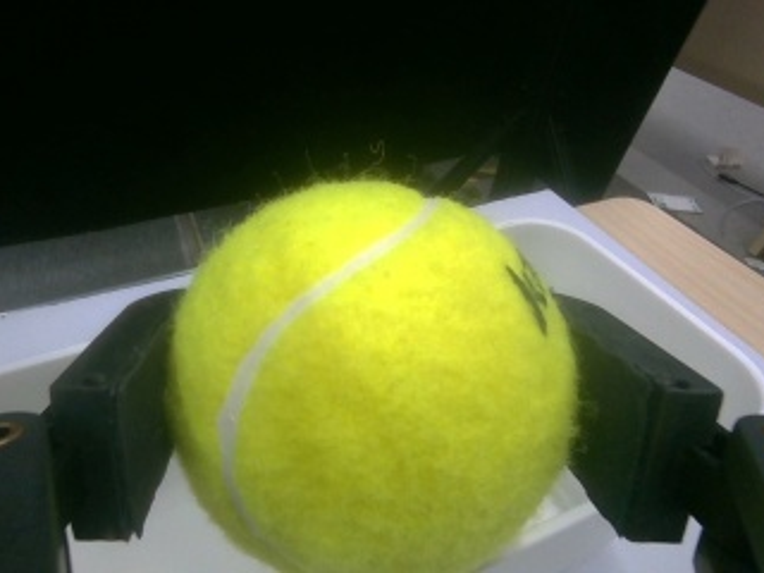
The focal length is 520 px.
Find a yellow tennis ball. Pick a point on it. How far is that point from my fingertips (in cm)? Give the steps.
Where the fingertips would meet: at (352, 326), depth ≈ 11.2 cm
Yellow tennis ball: at (376, 378), depth ≈ 6.6 cm
Ahead = object depth − fingertip depth = 6.6 − 11.2 = -4.6 cm
Right of the fingertips ≈ -0.1 cm
Down from the fingertips ≈ 0.3 cm
Distance = √(ahead² + right² + down²) = √((-4.6)² + (-0.1)² + 0.3²) = 4.6 cm
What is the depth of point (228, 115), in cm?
106.9
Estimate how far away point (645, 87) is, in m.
1.06
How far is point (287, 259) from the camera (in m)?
0.07
